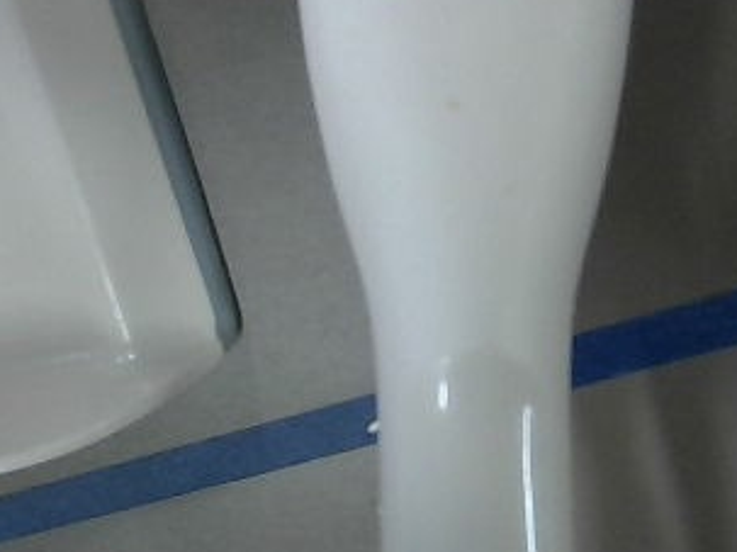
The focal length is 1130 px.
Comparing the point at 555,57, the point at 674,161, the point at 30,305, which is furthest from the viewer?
the point at 30,305

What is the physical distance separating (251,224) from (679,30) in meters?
0.082

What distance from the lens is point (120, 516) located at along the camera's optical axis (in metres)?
0.229

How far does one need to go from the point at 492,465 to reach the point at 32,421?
9.7 centimetres

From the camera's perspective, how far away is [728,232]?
7.64 inches

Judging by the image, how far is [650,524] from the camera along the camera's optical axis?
21.0 cm

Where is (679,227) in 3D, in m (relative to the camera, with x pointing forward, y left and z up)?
(0.195, -0.054, 0.008)

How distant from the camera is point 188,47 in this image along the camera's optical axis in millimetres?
202

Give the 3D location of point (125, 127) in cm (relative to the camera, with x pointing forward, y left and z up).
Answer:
(20.4, 4.4, 2.7)

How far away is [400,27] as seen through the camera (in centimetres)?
13.4

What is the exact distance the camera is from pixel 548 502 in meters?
0.140

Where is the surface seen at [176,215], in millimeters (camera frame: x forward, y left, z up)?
(206, 35, 11)

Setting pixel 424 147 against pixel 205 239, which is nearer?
pixel 424 147

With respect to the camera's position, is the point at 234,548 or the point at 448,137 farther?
the point at 234,548

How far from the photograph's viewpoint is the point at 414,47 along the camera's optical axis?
5.27 inches

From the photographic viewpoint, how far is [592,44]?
0.447 ft

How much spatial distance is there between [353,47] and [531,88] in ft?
0.072

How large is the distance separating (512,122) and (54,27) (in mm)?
102

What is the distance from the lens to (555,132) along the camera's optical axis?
137 millimetres

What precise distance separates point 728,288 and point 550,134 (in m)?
0.075

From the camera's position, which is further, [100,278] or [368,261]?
[100,278]

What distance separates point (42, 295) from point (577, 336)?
10.1 centimetres

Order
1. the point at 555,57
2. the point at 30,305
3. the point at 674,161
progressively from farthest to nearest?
the point at 30,305 > the point at 674,161 > the point at 555,57
